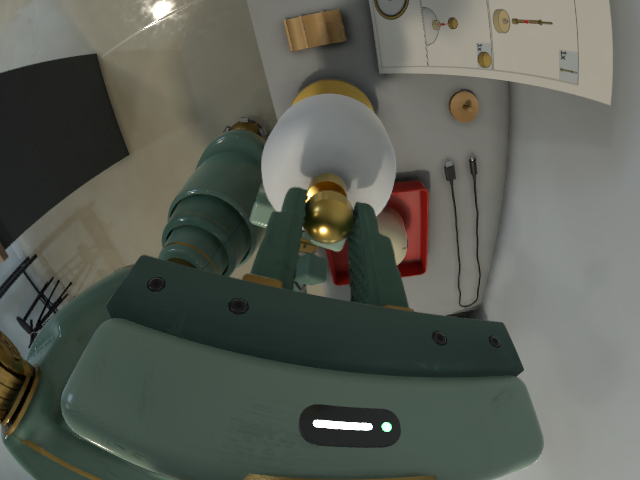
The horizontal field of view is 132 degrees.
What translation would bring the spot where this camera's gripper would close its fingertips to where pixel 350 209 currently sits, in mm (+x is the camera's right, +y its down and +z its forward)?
(11, 1, -16)

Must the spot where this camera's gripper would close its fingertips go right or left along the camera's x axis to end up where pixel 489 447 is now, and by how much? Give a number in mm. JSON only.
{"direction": "right", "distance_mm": 31}

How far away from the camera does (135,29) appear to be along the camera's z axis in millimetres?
830

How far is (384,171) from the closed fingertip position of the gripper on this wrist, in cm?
5.1

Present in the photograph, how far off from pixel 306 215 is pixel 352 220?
0.023 meters

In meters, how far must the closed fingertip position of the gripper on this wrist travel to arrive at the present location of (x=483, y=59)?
0.226

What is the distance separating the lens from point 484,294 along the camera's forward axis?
58.4cm

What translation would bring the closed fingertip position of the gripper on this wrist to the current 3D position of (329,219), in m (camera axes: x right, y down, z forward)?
(0.000, 0.006, -0.021)

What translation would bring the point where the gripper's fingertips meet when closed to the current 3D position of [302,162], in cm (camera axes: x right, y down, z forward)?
(-1.5, -3.1, 1.3)

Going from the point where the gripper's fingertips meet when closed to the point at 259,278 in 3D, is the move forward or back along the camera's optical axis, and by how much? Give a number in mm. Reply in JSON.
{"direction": "back", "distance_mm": 72}

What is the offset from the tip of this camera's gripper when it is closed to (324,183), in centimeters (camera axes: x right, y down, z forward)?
(-0.2, -1.6, 0.3)

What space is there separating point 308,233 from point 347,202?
0.025m

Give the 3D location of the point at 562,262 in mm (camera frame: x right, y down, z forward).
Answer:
(337, 31, 282)

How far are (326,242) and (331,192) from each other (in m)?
0.025

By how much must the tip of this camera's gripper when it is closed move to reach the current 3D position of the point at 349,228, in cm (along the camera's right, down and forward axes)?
(1.0, 1.0, -1.4)

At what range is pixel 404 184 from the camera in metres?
0.426

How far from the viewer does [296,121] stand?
16.4cm

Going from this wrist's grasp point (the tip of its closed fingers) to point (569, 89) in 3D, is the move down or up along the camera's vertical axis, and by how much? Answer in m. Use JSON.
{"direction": "up", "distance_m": 0.106}

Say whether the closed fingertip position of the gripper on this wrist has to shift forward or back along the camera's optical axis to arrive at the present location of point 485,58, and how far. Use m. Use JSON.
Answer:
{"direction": "forward", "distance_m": 0.042}

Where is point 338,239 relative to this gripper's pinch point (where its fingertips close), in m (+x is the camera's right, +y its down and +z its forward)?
(0.005, 0.016, -0.013)
